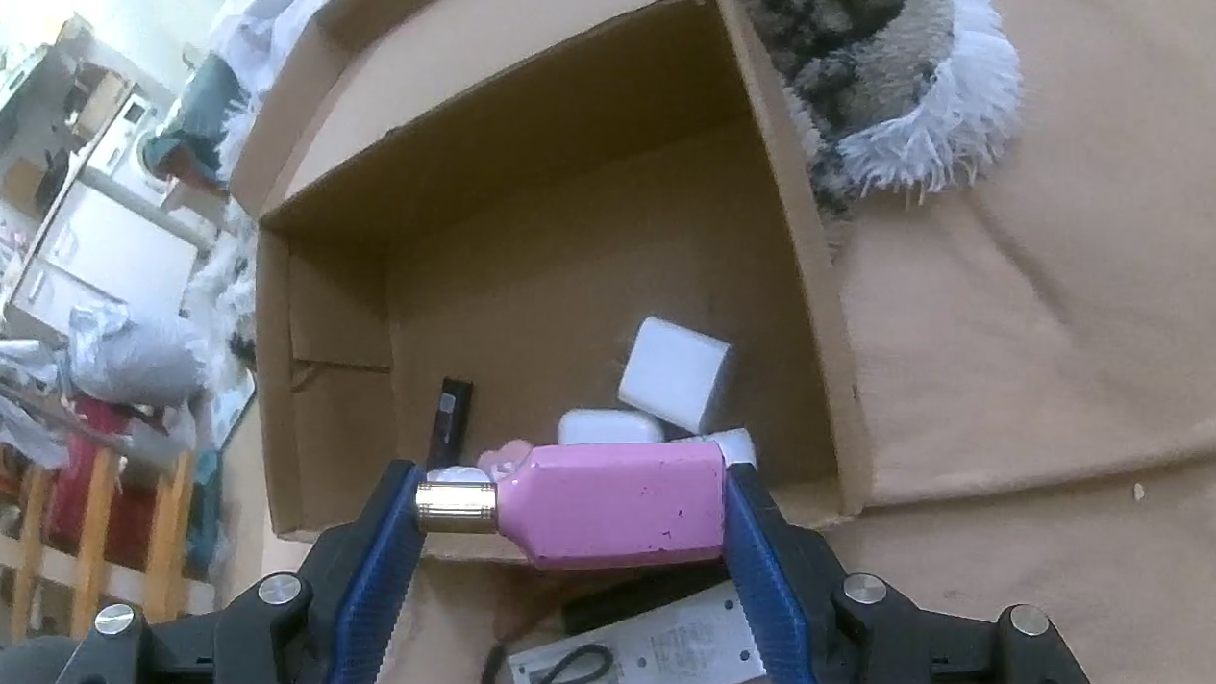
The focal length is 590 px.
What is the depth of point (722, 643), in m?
0.208
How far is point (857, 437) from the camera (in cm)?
16.0
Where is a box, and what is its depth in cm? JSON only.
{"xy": [528, 141], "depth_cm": 27.5}
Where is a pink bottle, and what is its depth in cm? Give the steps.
Pixel: (581, 506)
Opposite edges: (568, 445), (572, 568)
Apparent size = √((572 - 568)² + (568 - 445)²) = 123 px
True size ≈ 2.4 cm
Distance from the camera = focal length · true size / apparent size = 590 · 2.4 / 123 = 11.5 cm
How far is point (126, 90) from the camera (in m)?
2.243
